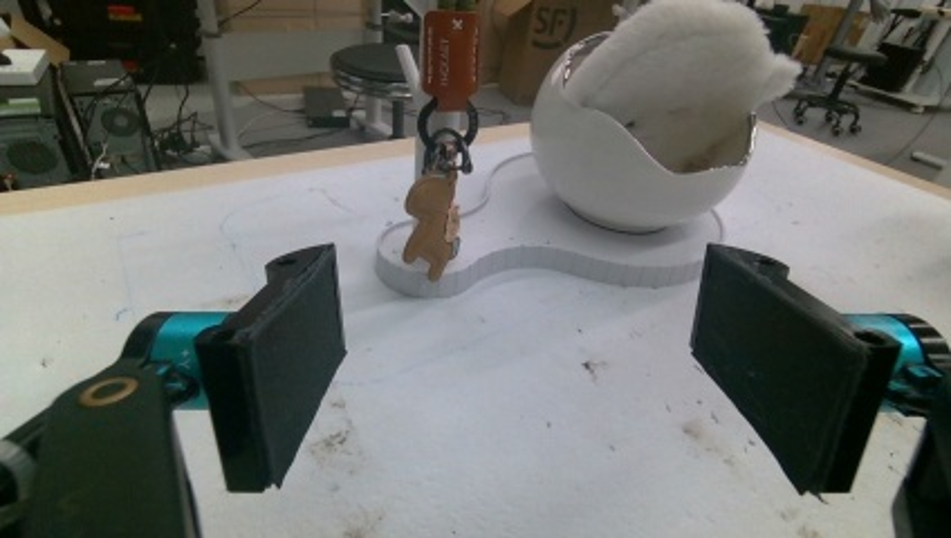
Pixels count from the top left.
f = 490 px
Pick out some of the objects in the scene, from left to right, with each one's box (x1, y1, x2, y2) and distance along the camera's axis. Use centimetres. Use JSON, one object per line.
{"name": "black computer tower", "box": [0, 67, 90, 193], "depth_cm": 107.5}
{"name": "black computer tower", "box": [61, 61, 161, 177], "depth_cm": 126.1}
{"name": "black round stool", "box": [330, 43, 413, 139], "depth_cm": 101.7}
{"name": "brown keychain", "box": [401, 170, 460, 282], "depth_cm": 22.8}
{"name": "white ceramic bowl", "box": [532, 34, 756, 233], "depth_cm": 27.2}
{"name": "white plush toy", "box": [565, 0, 801, 173], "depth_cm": 24.6}
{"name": "black office chair", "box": [794, 45, 888, 137], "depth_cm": 313.6}
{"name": "black computer tower", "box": [859, 43, 926, 92], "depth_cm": 345.8}

